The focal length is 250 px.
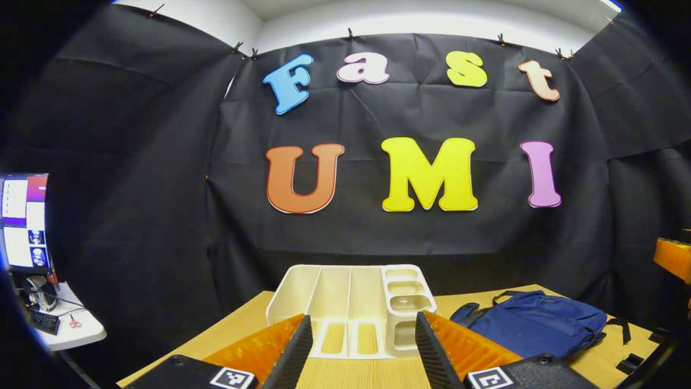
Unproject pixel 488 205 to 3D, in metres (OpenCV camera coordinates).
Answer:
(0.502, 0.036, 0.741)

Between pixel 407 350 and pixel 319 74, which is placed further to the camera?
pixel 319 74

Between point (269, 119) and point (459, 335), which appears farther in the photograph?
point (269, 119)

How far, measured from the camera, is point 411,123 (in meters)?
0.842

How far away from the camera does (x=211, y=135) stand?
0.916 meters

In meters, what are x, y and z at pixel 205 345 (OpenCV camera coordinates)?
(-0.331, 0.368, 0.369)

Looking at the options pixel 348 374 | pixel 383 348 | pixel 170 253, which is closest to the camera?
pixel 348 374

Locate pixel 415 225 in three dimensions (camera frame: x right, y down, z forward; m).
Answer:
(0.240, 0.120, 0.793)

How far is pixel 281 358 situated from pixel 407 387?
366 millimetres

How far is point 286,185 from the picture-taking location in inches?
34.59

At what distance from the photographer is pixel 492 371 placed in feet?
0.166

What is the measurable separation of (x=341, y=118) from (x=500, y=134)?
620mm

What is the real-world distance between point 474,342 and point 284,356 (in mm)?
93

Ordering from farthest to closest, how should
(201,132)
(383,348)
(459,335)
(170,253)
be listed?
(201,132) > (170,253) > (383,348) > (459,335)

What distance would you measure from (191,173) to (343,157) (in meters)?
0.612

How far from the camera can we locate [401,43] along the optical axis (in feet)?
2.949

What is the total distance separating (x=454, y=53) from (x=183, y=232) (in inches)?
55.96

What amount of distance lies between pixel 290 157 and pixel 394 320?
28.68 inches

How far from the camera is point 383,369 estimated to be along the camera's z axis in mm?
338

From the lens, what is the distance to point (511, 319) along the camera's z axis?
381 mm

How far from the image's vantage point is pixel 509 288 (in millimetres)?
713

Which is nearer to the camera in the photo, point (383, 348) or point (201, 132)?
point (383, 348)

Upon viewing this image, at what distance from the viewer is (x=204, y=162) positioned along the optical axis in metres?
0.883
